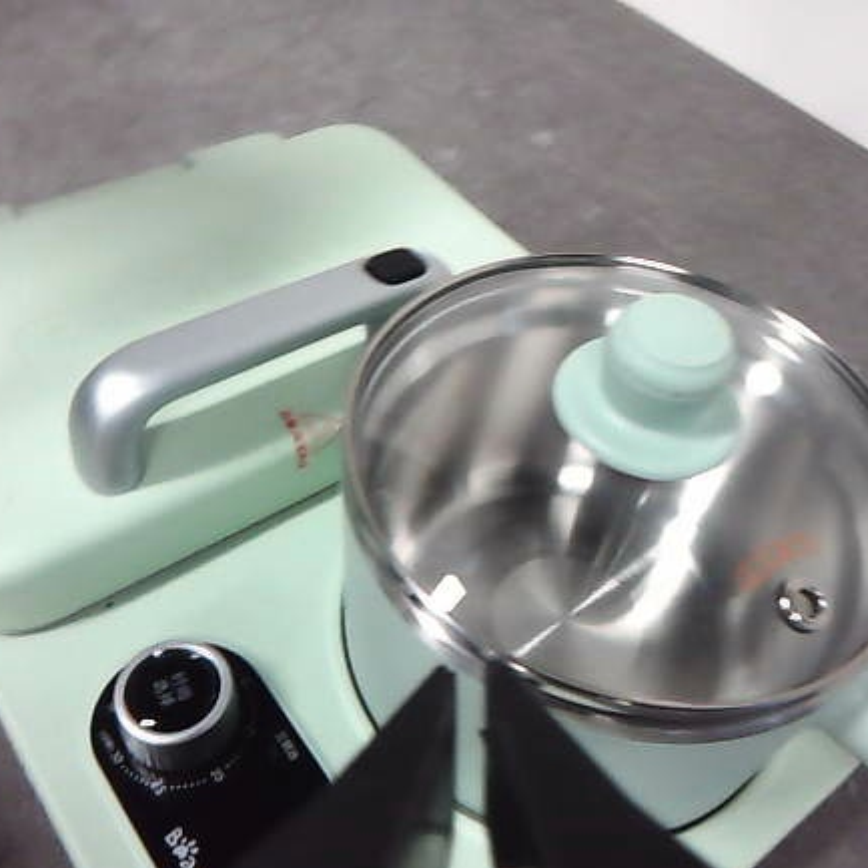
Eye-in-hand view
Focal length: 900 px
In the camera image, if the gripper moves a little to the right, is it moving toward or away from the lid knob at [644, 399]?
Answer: Toward.
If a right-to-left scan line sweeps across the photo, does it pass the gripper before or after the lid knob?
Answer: After.
